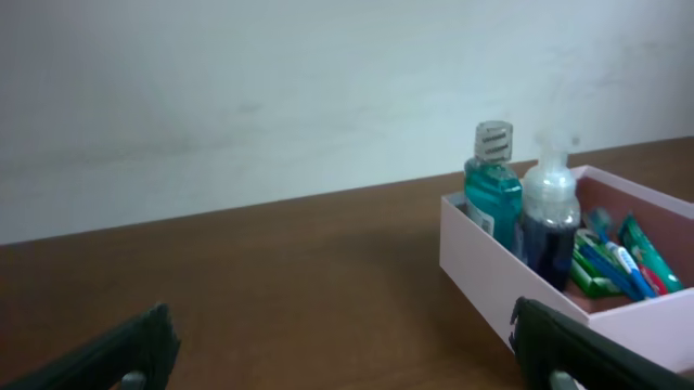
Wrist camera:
The approach-axis offset between the TCP and the toothbrush at pixel 599,221 is 27.6 centimetres.
Relative to my fingers, the toothbrush at pixel 599,221 is on my right.
